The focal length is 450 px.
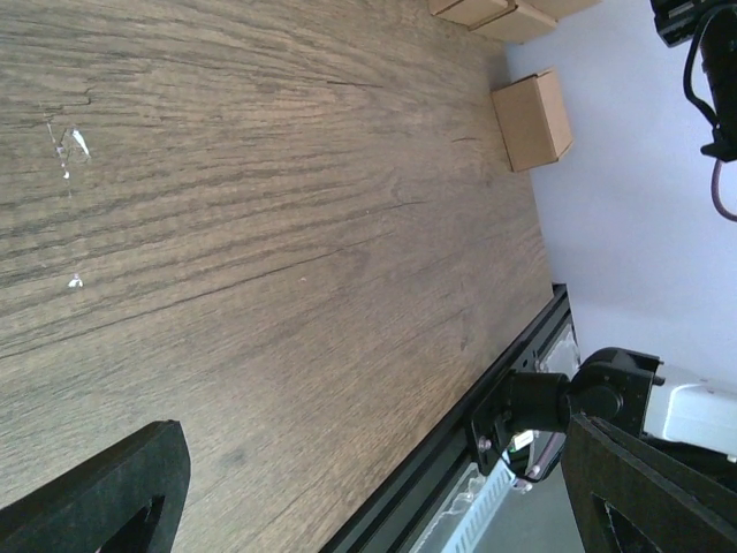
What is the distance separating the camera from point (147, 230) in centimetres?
22.1

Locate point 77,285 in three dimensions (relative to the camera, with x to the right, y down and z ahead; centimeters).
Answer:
(-12.9, 0.2, 19.5)

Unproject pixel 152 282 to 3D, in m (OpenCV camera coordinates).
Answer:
(-0.109, 0.001, 0.221)

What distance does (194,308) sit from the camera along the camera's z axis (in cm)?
23.6

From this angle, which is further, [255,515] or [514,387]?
[514,387]

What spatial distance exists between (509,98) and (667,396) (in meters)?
0.396

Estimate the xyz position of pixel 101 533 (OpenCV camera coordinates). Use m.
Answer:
(-0.041, 0.038, 0.067)

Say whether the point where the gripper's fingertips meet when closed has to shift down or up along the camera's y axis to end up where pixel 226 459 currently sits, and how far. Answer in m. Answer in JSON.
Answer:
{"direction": "down", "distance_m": 0.061}

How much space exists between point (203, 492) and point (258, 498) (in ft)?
0.121

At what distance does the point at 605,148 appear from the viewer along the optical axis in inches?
26.30

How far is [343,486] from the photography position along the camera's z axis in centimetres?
30.8

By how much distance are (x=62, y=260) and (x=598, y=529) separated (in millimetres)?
213

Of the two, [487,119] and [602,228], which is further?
[602,228]

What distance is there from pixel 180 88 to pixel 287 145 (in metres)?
0.076

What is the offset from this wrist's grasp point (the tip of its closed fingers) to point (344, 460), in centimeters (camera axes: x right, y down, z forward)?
(-2.0, 9.0, 21.6)

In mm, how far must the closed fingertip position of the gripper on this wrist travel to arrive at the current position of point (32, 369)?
161

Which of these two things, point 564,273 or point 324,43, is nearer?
point 324,43

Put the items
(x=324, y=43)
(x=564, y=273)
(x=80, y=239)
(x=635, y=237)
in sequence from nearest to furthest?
(x=80, y=239), (x=324, y=43), (x=635, y=237), (x=564, y=273)

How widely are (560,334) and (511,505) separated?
0.977ft

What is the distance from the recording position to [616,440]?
0.256 ft

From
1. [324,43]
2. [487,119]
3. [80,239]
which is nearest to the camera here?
[80,239]

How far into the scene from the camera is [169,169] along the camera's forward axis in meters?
0.234

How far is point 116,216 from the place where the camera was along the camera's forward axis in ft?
0.692

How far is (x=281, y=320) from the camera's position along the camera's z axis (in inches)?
11.08

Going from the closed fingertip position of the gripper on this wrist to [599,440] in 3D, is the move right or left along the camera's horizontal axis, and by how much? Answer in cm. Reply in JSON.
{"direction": "right", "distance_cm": 4.0}

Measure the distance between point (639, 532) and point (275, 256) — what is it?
0.795ft

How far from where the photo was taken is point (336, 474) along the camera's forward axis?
0.304m
